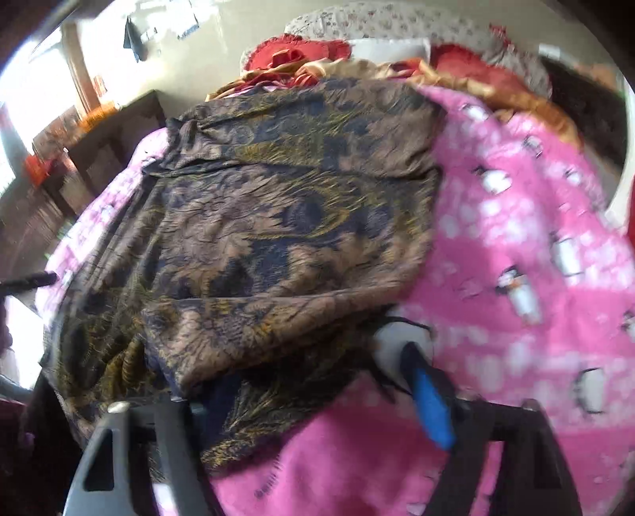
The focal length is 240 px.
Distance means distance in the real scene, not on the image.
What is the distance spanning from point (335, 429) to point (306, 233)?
0.13m

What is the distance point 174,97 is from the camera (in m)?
1.15

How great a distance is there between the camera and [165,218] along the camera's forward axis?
8.69 inches

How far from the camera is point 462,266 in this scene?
152 millimetres

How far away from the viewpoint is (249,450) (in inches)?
3.59

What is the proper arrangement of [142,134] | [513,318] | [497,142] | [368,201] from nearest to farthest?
[513,318], [368,201], [497,142], [142,134]

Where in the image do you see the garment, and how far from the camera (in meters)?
(286,222), 0.180 meters

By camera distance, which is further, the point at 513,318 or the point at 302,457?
the point at 513,318

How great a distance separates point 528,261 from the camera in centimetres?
14.0

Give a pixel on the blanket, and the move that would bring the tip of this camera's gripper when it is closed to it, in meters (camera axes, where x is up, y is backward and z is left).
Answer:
(515, 277), offset (0.040, -0.009, -0.143)

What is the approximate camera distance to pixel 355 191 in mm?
186

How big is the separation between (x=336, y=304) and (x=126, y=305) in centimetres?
18.1

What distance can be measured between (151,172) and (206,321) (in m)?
0.37

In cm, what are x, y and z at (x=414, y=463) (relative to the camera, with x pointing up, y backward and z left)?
(-8.7, -8.7, -4.5)

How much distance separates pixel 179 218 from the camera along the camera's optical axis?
215 mm

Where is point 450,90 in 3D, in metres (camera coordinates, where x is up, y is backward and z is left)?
(0.306, -0.258, -0.209)

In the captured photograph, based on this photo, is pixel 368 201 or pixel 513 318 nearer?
pixel 513 318

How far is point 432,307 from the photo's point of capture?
134 millimetres

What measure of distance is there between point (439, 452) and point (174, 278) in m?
0.21
